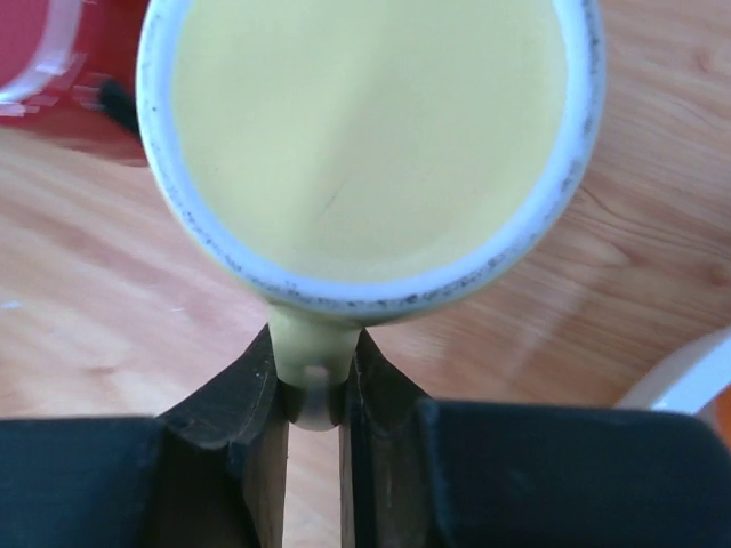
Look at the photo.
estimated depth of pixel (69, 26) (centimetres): 15
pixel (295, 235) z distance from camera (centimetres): 6
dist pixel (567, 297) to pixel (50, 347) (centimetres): 27
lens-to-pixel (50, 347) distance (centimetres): 26
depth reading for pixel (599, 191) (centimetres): 21
